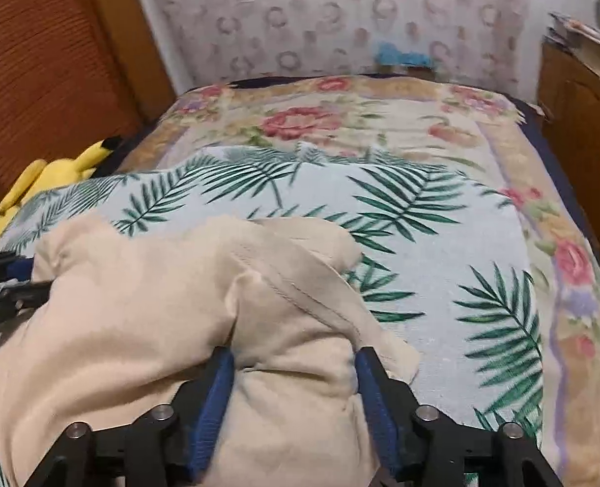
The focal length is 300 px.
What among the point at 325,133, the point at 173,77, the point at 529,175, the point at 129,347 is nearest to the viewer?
the point at 129,347

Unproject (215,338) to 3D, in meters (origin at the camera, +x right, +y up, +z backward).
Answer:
(-0.031, -0.035, -0.106)

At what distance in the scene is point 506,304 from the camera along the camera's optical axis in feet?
0.399

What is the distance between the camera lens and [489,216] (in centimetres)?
15.8

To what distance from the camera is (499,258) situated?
13.8 cm

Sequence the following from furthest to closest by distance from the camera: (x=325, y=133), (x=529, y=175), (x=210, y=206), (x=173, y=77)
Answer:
(x=173, y=77), (x=325, y=133), (x=529, y=175), (x=210, y=206)

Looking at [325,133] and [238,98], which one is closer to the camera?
[325,133]

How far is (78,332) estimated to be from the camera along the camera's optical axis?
10.1 cm

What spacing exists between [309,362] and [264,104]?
1126 millimetres

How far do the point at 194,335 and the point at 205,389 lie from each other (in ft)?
0.087

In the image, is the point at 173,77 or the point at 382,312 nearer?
the point at 382,312

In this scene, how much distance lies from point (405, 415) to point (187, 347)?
3.12 inches

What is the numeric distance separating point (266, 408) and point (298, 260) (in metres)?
0.056

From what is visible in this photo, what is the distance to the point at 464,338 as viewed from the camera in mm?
115

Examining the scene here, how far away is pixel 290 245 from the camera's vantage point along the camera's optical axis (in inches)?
4.73

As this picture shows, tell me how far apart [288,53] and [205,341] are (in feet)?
6.490

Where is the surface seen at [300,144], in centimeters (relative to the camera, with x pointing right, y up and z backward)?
(0.3, 24.3, -71.6)

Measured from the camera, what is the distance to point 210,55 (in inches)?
68.17

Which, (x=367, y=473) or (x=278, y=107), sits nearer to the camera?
(x=367, y=473)

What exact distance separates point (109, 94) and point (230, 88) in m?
0.528

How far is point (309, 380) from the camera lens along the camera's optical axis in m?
0.098

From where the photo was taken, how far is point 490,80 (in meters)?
1.337

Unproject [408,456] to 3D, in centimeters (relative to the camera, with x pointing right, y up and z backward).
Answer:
(2.7, -5.1, -5.7)
